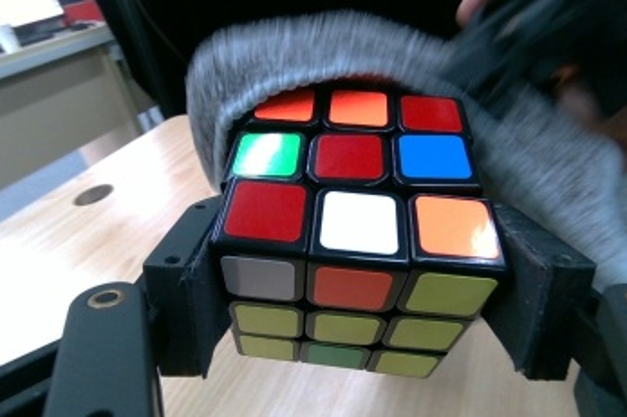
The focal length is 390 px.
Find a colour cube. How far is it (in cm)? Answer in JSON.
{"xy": [358, 255], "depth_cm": 8.0}
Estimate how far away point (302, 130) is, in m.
0.106
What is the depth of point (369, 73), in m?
0.116
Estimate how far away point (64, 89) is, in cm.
153.4
